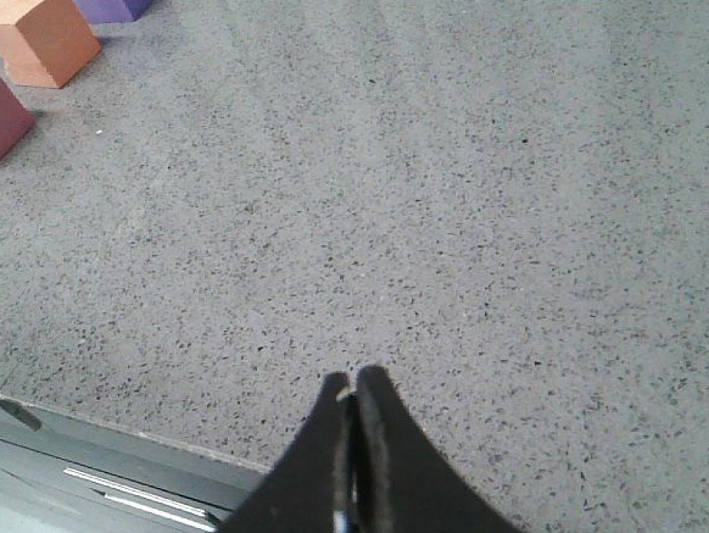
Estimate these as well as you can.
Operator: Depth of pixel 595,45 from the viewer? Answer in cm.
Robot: 38.9 cm.
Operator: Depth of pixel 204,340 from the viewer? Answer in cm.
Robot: 31.1 cm.
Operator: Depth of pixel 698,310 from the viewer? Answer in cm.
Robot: 26.0 cm.
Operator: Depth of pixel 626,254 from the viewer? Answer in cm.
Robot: 28.6 cm.
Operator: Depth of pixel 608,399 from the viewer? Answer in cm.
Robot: 24.5 cm.
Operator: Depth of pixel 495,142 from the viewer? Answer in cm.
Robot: 35.4 cm.
